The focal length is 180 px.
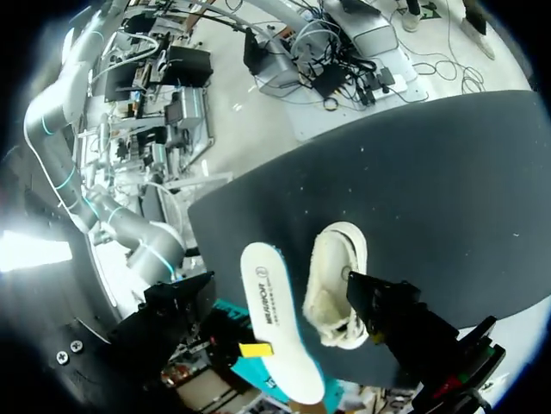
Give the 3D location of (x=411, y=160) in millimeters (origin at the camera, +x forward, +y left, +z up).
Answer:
(191, -176, 69)

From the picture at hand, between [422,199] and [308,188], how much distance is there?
187 mm

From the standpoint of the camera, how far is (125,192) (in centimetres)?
350.7

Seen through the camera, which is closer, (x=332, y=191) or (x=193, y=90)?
(x=332, y=191)

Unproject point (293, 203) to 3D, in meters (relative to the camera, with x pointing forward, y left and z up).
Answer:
(0.336, -0.023, 0.016)

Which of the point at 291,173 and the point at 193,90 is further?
the point at 193,90

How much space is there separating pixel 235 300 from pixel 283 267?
1.764 feet

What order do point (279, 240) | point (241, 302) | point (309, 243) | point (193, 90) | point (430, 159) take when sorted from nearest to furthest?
point (430, 159) → point (309, 243) → point (279, 240) → point (241, 302) → point (193, 90)

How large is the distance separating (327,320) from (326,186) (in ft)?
0.724

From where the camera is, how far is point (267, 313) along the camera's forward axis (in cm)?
18.1

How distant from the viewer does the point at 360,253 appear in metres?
0.244

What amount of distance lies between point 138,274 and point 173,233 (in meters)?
0.129

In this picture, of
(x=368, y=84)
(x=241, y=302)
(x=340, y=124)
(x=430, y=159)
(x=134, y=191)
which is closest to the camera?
(x=430, y=159)

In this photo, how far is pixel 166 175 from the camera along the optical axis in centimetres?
267.9

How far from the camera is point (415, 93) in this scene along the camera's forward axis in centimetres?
52.9

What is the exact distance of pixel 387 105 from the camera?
640 mm

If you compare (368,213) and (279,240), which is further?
(279,240)

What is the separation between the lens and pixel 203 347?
195 millimetres

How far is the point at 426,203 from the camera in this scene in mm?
190

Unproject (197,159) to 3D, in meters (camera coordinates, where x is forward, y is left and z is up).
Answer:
(1.945, 0.985, 0.628)

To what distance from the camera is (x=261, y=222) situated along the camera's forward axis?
1.330ft

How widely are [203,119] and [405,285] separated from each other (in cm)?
197.9

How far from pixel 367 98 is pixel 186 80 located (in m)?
1.824
